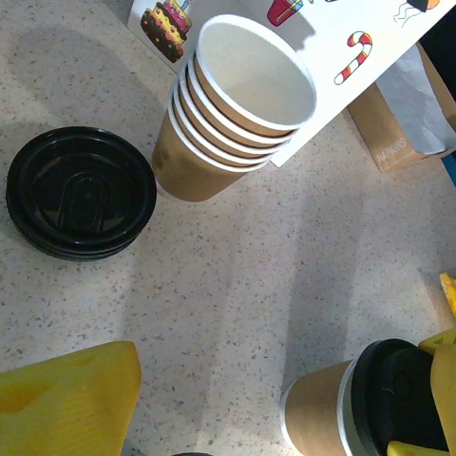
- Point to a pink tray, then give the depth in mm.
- There isn't a pink tray in this view.
